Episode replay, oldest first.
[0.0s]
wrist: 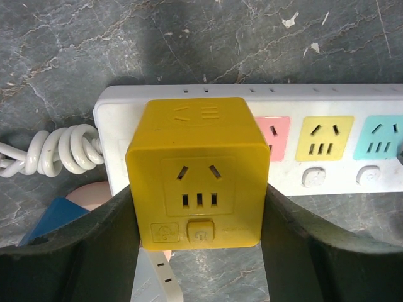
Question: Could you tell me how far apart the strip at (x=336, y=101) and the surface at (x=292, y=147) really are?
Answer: 0.039 m

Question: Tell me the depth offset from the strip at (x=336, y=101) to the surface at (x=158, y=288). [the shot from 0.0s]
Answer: 0.027 m

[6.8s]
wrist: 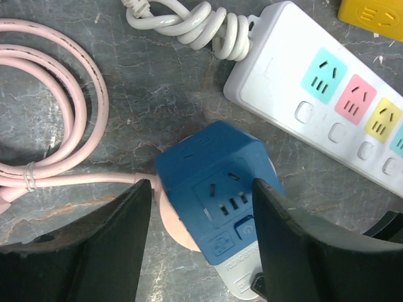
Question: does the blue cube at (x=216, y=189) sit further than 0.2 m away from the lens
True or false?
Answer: false

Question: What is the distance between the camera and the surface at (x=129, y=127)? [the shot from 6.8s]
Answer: 0.208 m

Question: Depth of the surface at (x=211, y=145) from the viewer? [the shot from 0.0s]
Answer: 0.105 m

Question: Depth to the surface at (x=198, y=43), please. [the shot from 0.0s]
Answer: 0.172 m

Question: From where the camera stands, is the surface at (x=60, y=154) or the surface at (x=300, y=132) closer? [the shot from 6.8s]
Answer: the surface at (x=60, y=154)

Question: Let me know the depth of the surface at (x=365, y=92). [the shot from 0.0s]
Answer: 0.169 m

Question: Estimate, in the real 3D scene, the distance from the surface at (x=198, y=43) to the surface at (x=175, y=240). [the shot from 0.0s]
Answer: 0.119 m

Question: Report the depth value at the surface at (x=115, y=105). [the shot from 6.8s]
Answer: 0.200 m

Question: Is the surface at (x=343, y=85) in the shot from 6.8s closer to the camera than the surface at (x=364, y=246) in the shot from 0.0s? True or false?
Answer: false

